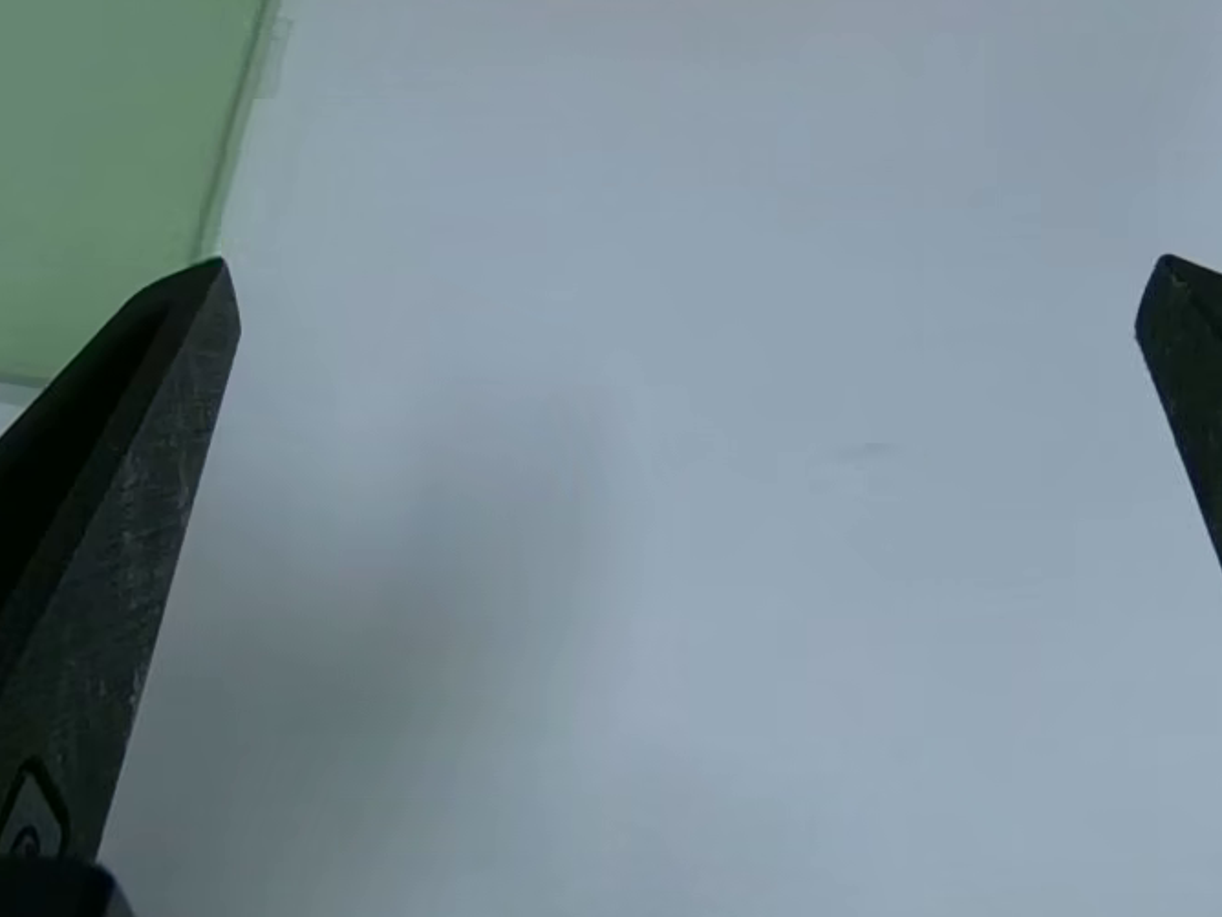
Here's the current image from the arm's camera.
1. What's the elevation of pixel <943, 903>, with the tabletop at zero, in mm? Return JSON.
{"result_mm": 0}
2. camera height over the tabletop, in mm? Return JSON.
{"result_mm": 312}
